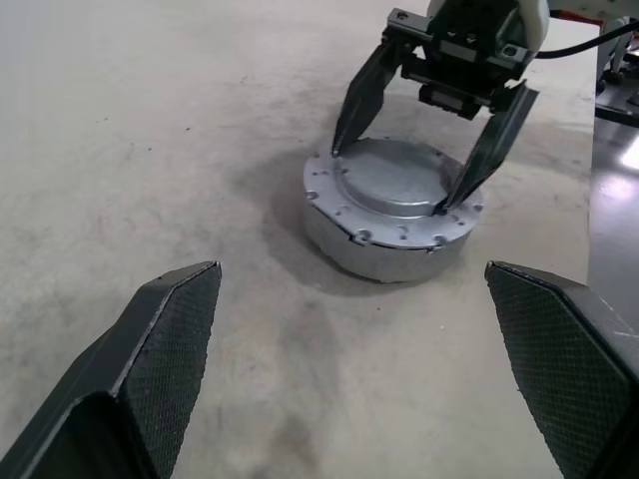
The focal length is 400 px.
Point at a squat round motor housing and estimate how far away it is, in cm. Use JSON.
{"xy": [371, 219], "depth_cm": 18.4}
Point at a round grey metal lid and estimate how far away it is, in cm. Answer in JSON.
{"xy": [397, 179], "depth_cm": 19.6}
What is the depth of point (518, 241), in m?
0.226
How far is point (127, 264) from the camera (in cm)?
19.5
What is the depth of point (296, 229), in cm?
22.0
